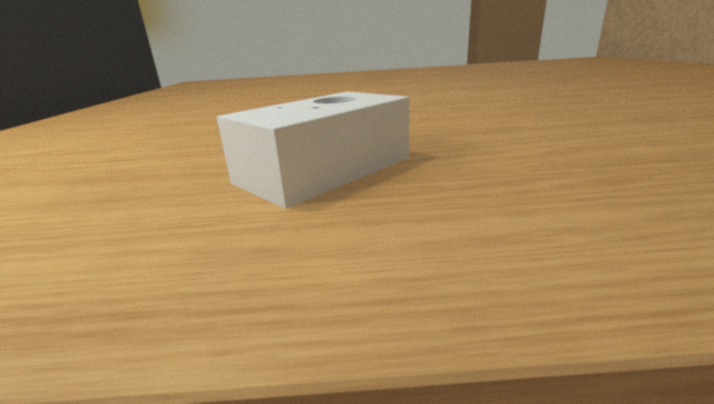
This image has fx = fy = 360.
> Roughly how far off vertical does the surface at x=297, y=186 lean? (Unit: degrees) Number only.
0
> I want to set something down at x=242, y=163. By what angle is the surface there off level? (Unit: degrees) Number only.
90
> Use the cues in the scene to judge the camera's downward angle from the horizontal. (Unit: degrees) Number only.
24
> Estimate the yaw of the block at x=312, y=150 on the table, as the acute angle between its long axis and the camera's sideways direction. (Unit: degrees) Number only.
45
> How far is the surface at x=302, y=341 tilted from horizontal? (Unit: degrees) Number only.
0
